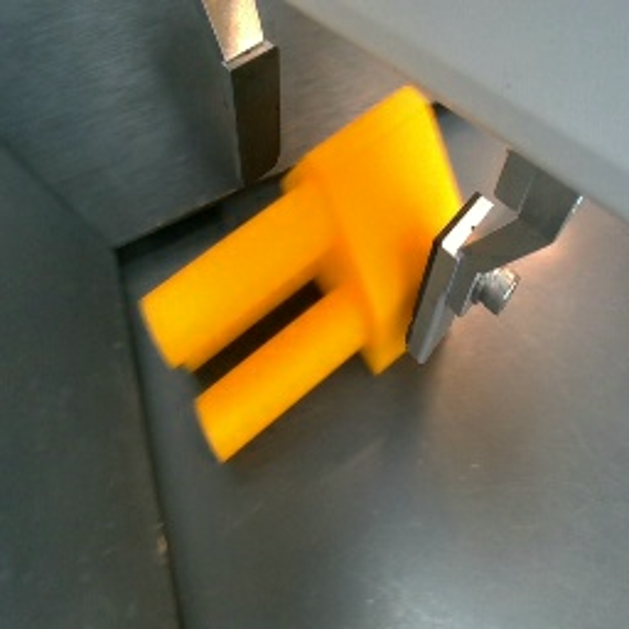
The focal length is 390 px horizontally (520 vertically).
(1) I'm trying to figure out if the spot at 82,116 or the spot at 438,598 is closer to the camera. Which?
Options: the spot at 82,116 | the spot at 438,598
Solution: the spot at 438,598
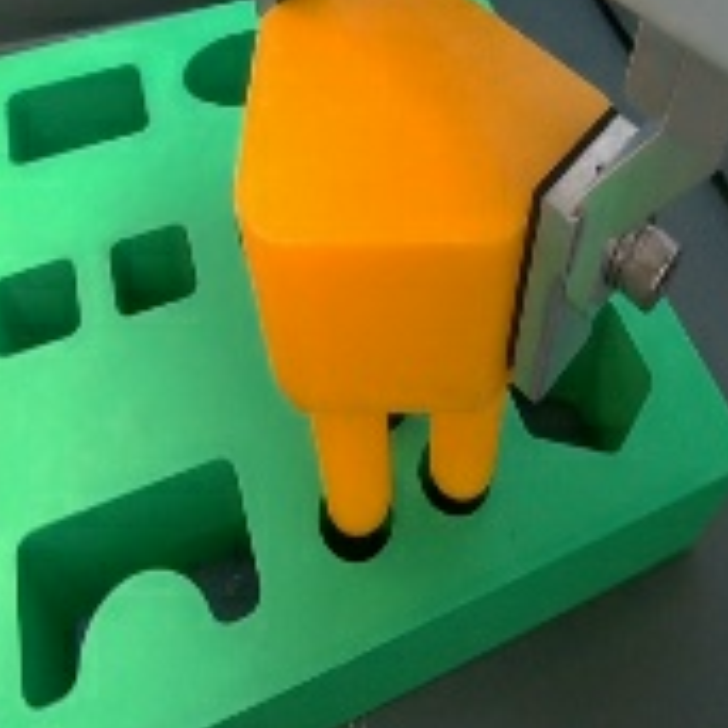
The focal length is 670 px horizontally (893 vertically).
(2) I'm trying to figure out if the spot at 674,121 or the spot at 474,287 is closer to the camera. Which?
Options: the spot at 674,121 | the spot at 474,287
Solution: the spot at 674,121
